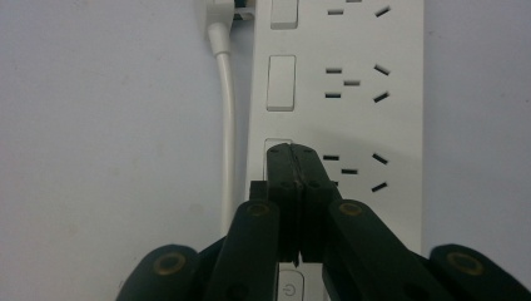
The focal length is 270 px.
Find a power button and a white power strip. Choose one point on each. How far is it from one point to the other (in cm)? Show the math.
Power button: at (289, 277), depth ~ 11.4 cm
White power strip: at (336, 102), depth ~ 13.2 cm
Gap across the image ~ 8.0 cm
Depth gap = 13.2 - 11.4 = 1.8 cm
Distance = sqrt(gap across the image**2 + depth gap**2) = sqrt(8.0**2 + 1.8**2) = 8.2 cm
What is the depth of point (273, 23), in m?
0.139
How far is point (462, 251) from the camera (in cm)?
5.8
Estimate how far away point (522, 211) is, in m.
0.137
